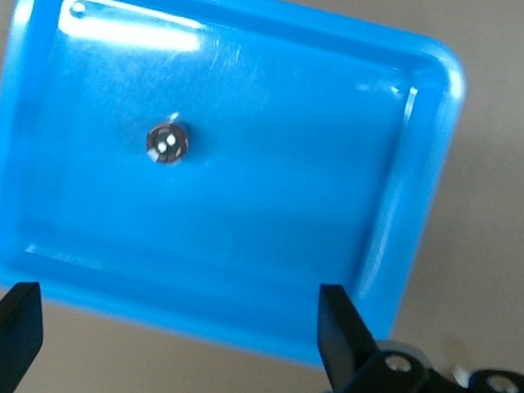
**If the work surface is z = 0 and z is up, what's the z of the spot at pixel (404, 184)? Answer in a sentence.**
Relative to the work surface, the height of the spot at pixel (404, 184) is 0.6 in.

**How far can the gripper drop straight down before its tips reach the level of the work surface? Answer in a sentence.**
The tool tip's height over the work surface is 8.7 in.

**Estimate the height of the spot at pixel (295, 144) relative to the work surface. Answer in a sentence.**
The spot at pixel (295, 144) is 0.0 in above the work surface.

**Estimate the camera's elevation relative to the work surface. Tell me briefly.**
The lens's height over the work surface is 14.8 in.

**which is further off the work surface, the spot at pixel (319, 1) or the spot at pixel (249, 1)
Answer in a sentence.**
Of the spot at pixel (319, 1) and the spot at pixel (249, 1), the spot at pixel (249, 1) is higher.

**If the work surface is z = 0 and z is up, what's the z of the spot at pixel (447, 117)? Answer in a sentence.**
Measured up from the work surface, the spot at pixel (447, 117) is at 1.2 in.

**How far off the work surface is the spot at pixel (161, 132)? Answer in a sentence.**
Relative to the work surface, the height of the spot at pixel (161, 132) is 1.7 in.

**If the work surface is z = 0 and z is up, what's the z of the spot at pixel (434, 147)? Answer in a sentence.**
Measured up from the work surface, the spot at pixel (434, 147) is at 1.2 in.

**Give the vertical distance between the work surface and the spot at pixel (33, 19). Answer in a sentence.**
Relative to the work surface, the height of the spot at pixel (33, 19) is 1.0 in.

